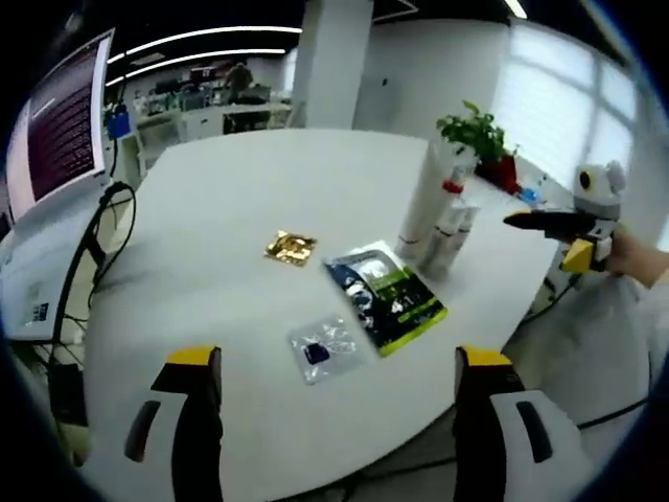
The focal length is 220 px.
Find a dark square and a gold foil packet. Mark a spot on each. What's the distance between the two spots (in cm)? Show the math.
Dark square: pixel (322, 347), depth ≈ 21.9 cm
Gold foil packet: pixel (291, 247), depth ≈ 33.1 cm
Gap in the image plane ≈ 12.1 cm
Depth gap = 33.1 − 21.9 = 11.2 cm
Total distance = √(gap in the image plane² + depth gap²) = √(12.1² + 11.2²) = 16.5 cm
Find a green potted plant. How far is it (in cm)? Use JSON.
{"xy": [477, 134], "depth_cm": 76.5}
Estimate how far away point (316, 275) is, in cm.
29.8
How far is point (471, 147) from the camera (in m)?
0.823
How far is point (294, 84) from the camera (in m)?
2.513
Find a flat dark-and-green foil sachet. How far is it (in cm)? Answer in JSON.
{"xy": [385, 296], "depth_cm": 27.8}
